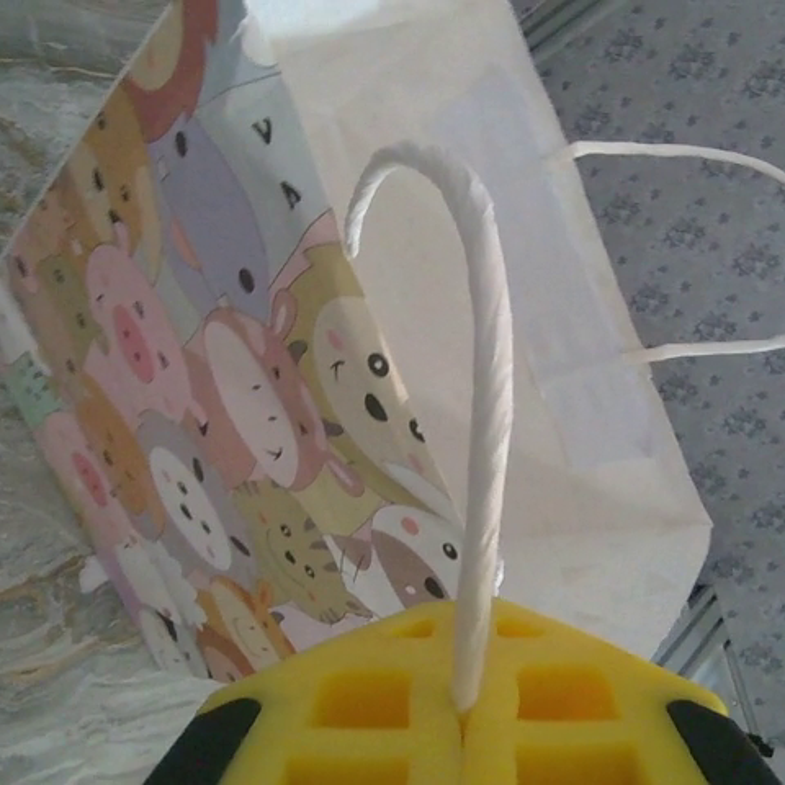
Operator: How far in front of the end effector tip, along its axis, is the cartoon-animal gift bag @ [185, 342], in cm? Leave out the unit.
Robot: 10.8
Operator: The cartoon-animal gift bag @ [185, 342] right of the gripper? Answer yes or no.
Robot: No.
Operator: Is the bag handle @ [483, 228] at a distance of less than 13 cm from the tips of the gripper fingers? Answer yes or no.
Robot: Yes.
